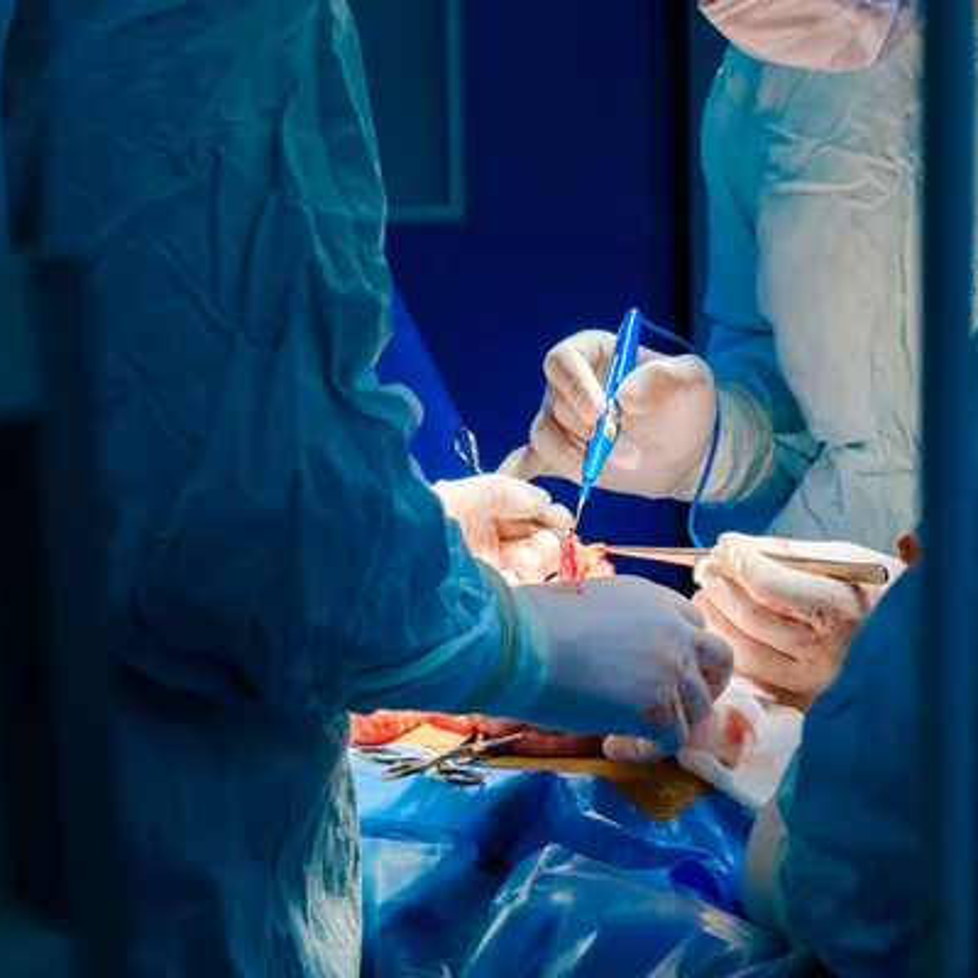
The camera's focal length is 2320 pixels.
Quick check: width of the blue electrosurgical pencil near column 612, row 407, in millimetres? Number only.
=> 17
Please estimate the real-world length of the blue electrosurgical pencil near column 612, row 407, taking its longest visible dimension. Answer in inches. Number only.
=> 6.9
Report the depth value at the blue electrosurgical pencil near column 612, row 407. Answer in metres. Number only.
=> 1.831
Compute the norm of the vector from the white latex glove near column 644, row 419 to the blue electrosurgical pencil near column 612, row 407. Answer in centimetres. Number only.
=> 7.3
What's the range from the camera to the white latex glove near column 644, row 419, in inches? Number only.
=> 74.8
